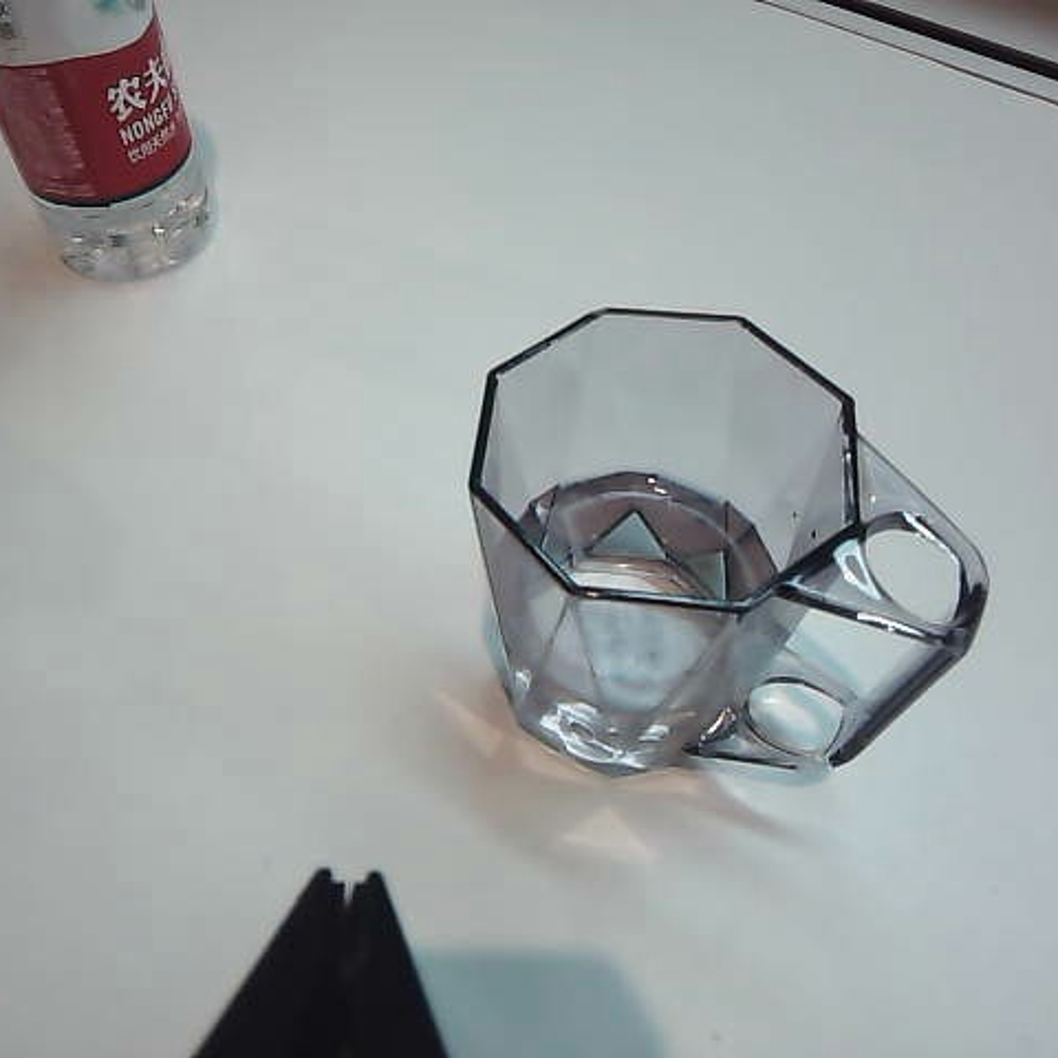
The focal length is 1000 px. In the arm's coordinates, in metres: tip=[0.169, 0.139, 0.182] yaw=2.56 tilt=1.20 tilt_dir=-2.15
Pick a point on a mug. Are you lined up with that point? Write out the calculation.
Mug: at (666, 554)
Spot straight below the gripper: below the image
Gap right in the image ~ 0.070 m
Gap up in the image ~ 0.142 m
Image right, in the arm's axes = (cos(yaw), sin(yaw)) = (cos(2.56), sin(2.56)) = (-0.836, 0.549)
Image up, in the arm's axes = (-sin(yaw), cos(yaw)) = (-0.549, -0.836)
Move = gap right * image right + gap up * image up = 0.070 * (-0.836, 0.549) + 0.142 * (-0.549, -0.836) = (-0.136, -0.080) m
Goal = tip + move = (0.169, 0.139) + (-0.136, -0.080) = (0.033, 0.059) m
Distance to move = sqrt((-0.136)**2 + (-0.080)**2) = 0.158 m
Lined up (within 0.02 m)? 0.158 >= 0.02, so no
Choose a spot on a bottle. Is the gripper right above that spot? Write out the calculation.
Bottle: at (93, 122)
Spot straight below the gripper: below the image
Gap right in the image ~ -0.114 m
Gap up in the image ~ 0.279 m
Image right, in the arm's axes = (cos(yaw), sin(yaw)) = (cos(2.56), sin(2.56)) = (-0.836, 0.549)
Image up, in the arm's axes = (-sin(yaw), cos(yaw)) = (-0.549, -0.836)
Move = gap right * image right + gap up * image up = -0.114 * (-0.836, 0.549) + 0.279 * (-0.549, -0.836) = (-0.058, -0.296) m
Goal = tip + move = (0.169, 0.139) + (-0.058, -0.296) = (0.111, -0.157) m
Distance to move = sqrt((-0.058)**2 + (-0.296)**2) = 0.302 m
Lined up (within 0.02 m)? 0.302 >= 0.02, so no
